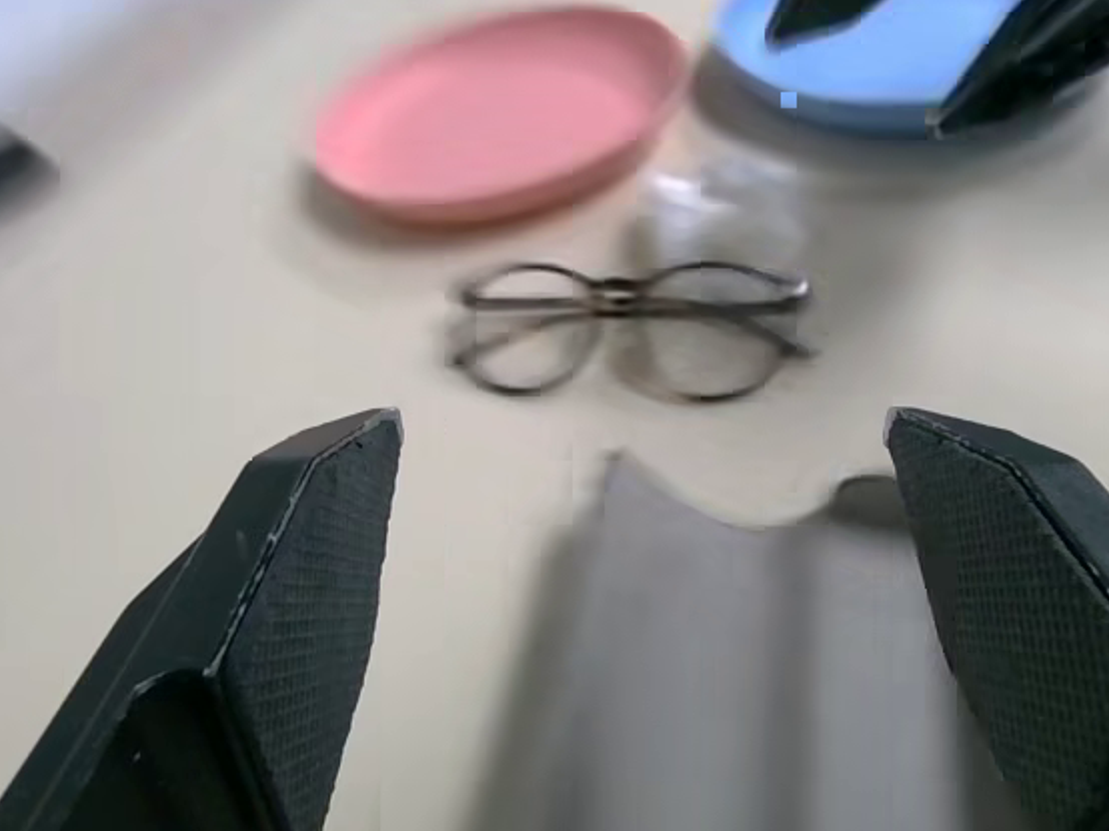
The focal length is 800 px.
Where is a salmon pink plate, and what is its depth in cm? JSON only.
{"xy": [597, 73], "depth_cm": 44.2}
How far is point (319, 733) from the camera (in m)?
0.071
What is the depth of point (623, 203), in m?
0.353
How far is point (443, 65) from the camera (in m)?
0.476
